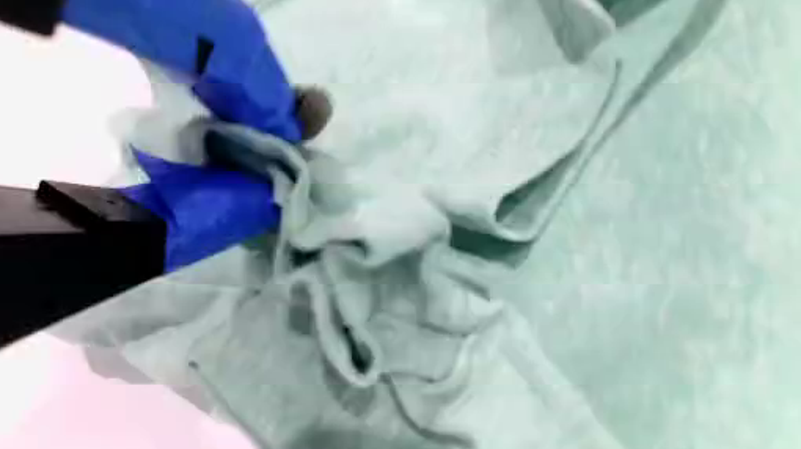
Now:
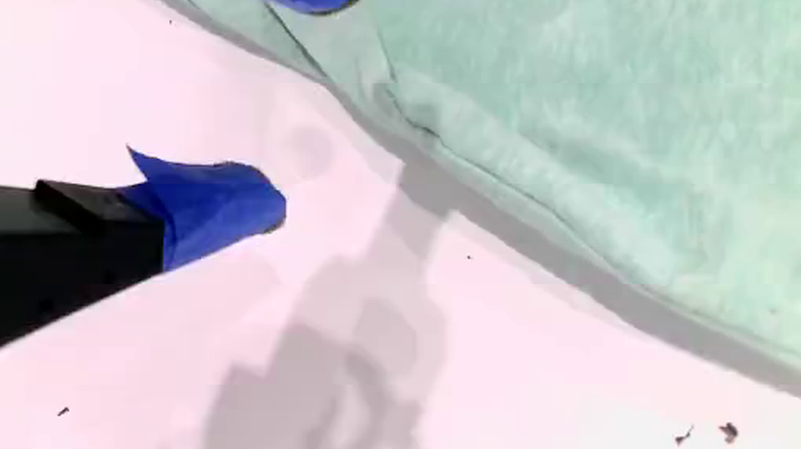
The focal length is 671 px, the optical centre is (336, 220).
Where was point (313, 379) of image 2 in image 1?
out of view
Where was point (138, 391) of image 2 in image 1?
out of view
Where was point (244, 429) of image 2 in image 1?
out of view
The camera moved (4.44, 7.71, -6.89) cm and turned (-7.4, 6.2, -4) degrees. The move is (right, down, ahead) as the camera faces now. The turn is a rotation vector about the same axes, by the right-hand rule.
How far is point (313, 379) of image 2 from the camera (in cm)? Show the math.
Same point in image 1: out of view, so can't triangulate
Depth by eye ≈ 16.2 cm
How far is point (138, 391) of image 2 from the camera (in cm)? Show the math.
Same point in image 1: out of view, so can't triangulate
Depth by eye ≈ 19.0 cm
